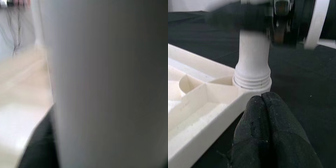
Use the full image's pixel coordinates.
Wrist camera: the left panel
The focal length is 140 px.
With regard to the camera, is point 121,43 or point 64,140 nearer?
point 121,43

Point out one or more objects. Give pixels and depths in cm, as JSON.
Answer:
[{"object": "leg", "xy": [117, 84], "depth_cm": 4.8}]

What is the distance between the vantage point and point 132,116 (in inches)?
2.08

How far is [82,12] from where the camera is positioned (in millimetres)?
43

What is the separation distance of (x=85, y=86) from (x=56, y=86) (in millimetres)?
15

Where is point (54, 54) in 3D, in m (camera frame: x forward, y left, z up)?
(0.055, 0.011, 0.012)

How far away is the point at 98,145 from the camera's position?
0.203 ft

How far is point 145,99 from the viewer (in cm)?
4.9

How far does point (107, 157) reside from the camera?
0.06m

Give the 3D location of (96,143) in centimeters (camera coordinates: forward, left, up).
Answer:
(6.2, -0.5, -2.6)

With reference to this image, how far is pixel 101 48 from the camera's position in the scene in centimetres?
4.5

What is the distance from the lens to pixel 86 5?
0.04 meters

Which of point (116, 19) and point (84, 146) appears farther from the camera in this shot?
point (84, 146)

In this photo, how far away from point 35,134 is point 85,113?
0.03m

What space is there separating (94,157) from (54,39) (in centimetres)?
5.4

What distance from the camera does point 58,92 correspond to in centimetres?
6.1
